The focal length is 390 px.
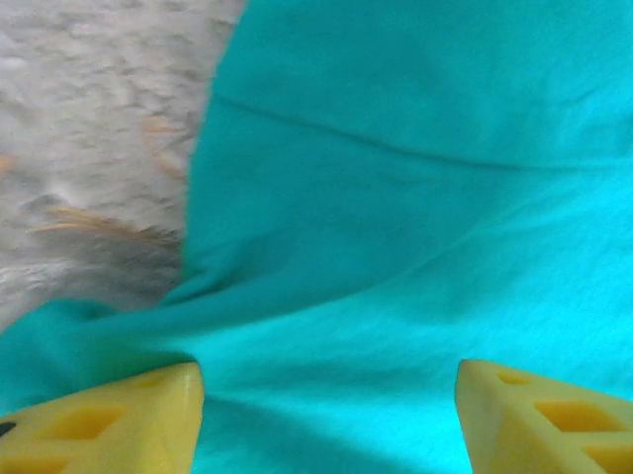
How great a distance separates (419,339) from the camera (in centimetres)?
10.1

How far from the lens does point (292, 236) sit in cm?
8.6

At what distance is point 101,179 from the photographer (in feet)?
0.25

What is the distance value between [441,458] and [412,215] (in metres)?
0.08

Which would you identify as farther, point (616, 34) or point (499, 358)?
point (499, 358)

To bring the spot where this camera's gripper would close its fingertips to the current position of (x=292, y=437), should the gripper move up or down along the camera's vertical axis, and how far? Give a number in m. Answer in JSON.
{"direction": "down", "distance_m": 0.019}

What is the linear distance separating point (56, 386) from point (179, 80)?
0.07 metres

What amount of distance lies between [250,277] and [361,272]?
0.03 meters

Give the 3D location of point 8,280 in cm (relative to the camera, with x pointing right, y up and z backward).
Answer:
(-6.7, -0.9, -8.2)

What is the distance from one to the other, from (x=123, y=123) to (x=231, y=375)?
61 mm

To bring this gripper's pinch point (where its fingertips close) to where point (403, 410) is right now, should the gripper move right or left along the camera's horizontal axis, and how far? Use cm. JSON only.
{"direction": "right", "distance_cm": 2.1}

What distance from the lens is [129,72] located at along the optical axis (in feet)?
0.23

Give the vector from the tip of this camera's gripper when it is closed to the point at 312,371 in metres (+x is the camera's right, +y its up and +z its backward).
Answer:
(-0.004, 0.001, -0.005)

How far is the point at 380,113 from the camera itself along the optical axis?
80mm

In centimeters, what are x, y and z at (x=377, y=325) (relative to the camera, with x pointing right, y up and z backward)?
(1.4, -2.2, -9.6)

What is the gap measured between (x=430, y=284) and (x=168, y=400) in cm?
6.4

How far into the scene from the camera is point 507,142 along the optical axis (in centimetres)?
8.6

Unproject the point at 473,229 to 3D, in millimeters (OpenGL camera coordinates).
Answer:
(36, 2, -93)

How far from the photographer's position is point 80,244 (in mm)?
82

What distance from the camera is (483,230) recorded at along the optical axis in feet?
0.31

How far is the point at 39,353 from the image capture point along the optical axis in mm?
81

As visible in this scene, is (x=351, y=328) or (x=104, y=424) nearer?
(x=104, y=424)

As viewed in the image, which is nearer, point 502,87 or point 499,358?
point 502,87

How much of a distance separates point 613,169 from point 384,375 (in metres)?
0.08

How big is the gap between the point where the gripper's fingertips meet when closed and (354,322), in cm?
1.6
